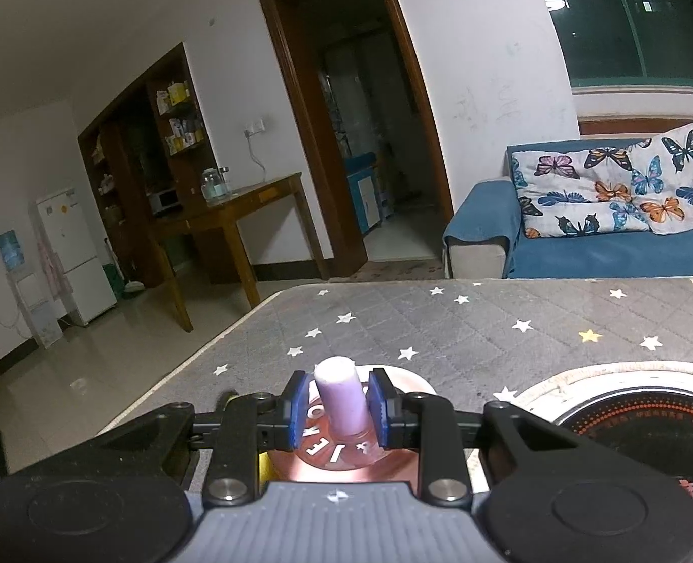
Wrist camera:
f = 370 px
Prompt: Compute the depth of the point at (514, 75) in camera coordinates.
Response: I'd estimate 1587 mm.

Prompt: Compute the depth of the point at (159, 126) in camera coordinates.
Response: I'd estimate 2861 mm.

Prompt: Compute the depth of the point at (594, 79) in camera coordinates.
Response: I'd estimate 1856 mm.

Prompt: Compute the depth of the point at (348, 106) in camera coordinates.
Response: I'd estimate 3795 mm.

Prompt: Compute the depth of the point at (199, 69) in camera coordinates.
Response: I'd estimate 2399 mm.

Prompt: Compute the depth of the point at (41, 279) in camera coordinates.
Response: I'd estimate 3174 mm.

